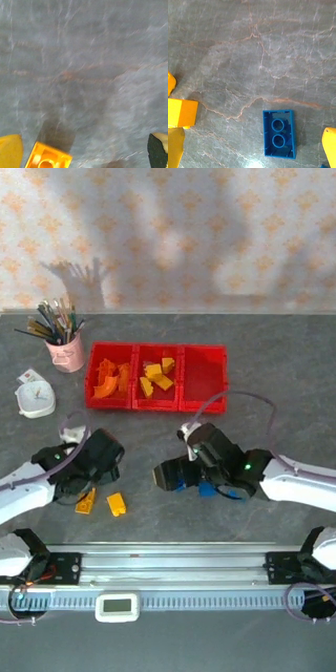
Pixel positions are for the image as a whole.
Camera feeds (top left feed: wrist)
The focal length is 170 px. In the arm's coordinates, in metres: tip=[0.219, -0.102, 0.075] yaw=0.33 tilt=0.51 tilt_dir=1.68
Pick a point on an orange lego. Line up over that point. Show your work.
Orange lego: at (44, 165)
Where the gripper would land: (75, 119)
Offset right in the picture ≈ -0.027 m
Offset up in the picture ≈ -0.032 m
Picture right, in the arm's axes = (cos(yaw), sin(yaw)) = (cos(0.33), sin(0.33)) = (0.946, 0.324)
Picture up, in the arm's axes = (-sin(yaw), cos(yaw)) = (-0.324, 0.946)
Move = offset right × picture right + offset up × picture up = -0.027 × (0.946, 0.324) + (-0.032) × (-0.324, 0.946) = (-0.015, -0.039) m
Goal = tip + move = (0.219, -0.102) + (-0.015, -0.039) = (0.204, -0.141) m
Distance to move = √((-0.015)² + (-0.039)²) = 0.042 m
Already lined up (within 0.02 m)? 0.042 ≥ 0.02, so no
